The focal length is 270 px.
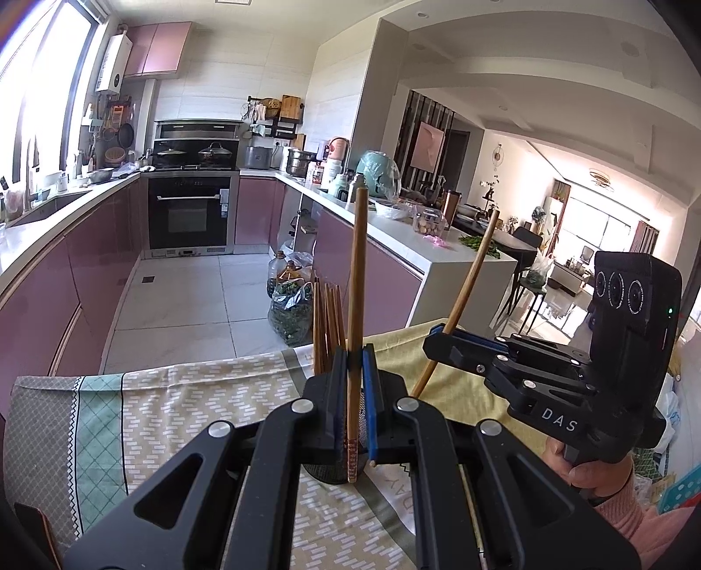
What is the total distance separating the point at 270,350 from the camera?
1.405m

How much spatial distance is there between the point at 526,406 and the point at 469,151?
491.0 centimetres

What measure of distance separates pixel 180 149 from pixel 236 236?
101.1cm

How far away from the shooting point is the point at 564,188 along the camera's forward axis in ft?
16.551

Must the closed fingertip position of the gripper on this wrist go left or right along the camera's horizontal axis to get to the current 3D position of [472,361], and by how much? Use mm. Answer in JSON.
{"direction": "right", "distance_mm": 71}

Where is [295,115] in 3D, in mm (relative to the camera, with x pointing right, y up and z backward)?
(-594, 1754, -2373)

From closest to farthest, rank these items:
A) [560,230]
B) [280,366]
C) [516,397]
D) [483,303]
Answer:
1. [516,397]
2. [280,366]
3. [483,303]
4. [560,230]

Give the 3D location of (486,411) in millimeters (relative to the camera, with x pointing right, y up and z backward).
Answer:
(228, -217, -384)

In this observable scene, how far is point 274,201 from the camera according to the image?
7.369 ft

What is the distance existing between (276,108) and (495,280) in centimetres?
254.8

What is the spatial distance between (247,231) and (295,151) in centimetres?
85.0

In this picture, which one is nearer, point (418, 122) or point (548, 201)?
point (418, 122)

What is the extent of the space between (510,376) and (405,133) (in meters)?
3.795

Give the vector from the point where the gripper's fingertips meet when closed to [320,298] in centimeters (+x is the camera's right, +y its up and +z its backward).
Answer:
(-3.2, 2.0, -14.5)

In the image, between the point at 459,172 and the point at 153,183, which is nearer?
the point at 153,183

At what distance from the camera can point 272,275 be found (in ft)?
5.864

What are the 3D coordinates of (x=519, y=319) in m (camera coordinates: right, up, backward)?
(1.983, -0.424, -2.753)

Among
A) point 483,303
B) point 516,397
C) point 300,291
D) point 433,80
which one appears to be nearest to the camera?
point 516,397

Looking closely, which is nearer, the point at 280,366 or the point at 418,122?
the point at 280,366

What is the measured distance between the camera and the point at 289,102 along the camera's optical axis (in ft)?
7.484

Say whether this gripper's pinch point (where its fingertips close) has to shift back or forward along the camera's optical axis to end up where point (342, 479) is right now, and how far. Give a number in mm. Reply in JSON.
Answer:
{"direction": "forward", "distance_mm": 116}

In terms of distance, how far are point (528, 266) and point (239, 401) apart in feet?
8.534

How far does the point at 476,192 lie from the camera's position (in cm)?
424.2

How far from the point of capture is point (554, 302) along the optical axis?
3.502 meters

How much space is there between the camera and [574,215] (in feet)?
15.946

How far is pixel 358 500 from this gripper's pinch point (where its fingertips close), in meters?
0.236

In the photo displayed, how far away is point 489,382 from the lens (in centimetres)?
13.0
